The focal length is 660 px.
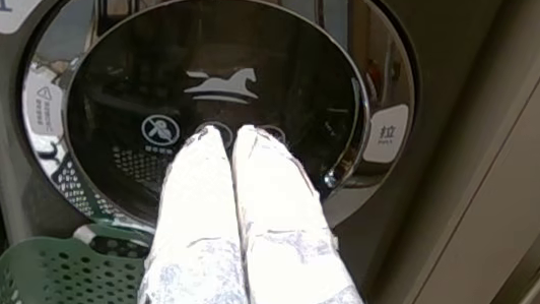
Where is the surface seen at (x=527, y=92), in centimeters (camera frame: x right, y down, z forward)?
(32.4, -7.6, 90.1)

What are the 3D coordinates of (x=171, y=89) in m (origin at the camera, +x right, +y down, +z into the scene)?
(-0.133, -0.082, 0.862)

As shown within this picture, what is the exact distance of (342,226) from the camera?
106.9cm

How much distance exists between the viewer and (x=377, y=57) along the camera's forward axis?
0.853m

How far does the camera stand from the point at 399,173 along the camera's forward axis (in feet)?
3.332

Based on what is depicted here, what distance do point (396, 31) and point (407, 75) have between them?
70mm

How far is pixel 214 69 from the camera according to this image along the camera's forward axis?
848mm

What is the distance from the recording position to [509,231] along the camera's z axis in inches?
43.58

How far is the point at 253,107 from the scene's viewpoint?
89.5cm

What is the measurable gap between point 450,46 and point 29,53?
0.529 m

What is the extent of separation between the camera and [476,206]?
105.5 cm

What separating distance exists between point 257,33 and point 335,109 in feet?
0.541

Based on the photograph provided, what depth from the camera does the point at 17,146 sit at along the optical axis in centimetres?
92.0

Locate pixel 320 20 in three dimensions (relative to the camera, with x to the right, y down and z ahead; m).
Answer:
(0.055, -0.156, 0.808)

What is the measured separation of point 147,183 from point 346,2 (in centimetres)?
39.1

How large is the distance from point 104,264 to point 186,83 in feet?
1.287

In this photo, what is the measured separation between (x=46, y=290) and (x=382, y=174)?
60.9 centimetres

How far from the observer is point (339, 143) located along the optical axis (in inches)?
37.46
